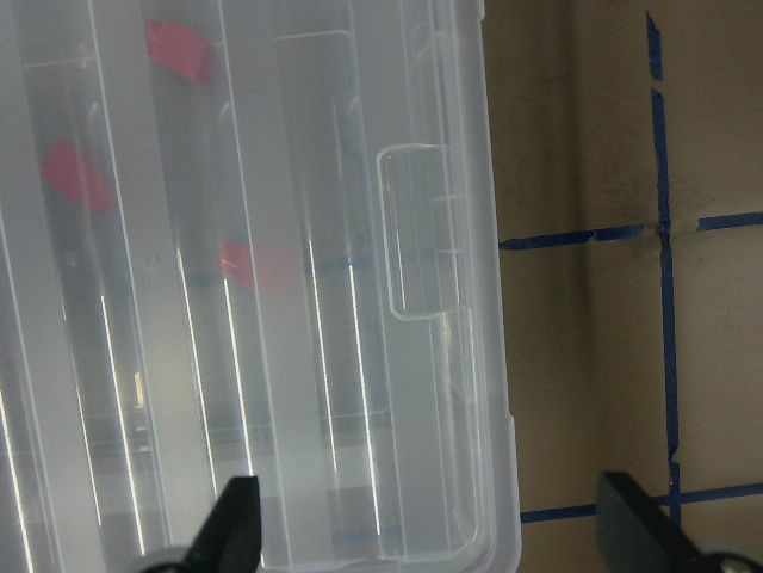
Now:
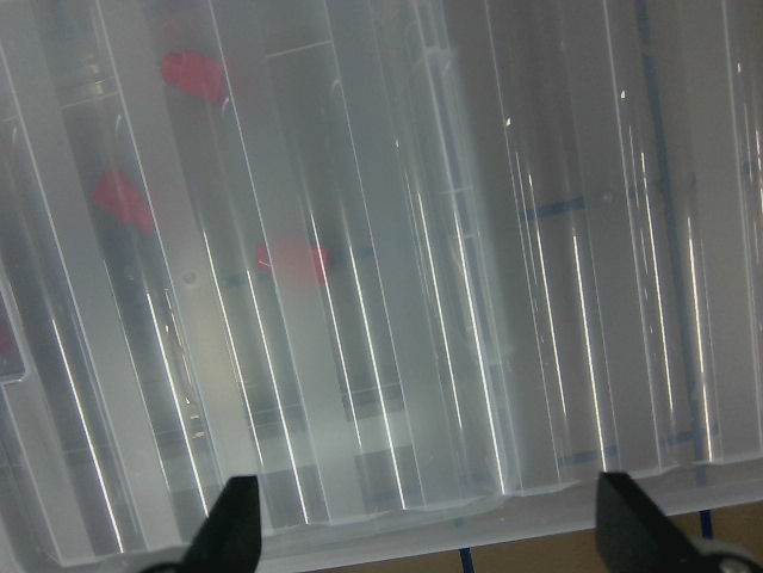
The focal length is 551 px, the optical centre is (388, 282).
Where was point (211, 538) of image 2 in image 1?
on the gripper
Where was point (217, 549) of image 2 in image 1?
on the gripper
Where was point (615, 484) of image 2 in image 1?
on the gripper
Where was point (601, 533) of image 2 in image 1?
on the gripper
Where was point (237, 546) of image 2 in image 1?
on the gripper
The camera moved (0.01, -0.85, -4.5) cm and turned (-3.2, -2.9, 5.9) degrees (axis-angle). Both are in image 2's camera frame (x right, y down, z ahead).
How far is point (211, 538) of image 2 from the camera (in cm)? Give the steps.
Same point in image 1: it moves with the camera, so can't triangulate
Depth by eye ~ 11.4 cm
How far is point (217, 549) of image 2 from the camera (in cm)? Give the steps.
Same point in image 1: it moves with the camera, so can't triangulate
Depth by eye ~ 11.1 cm
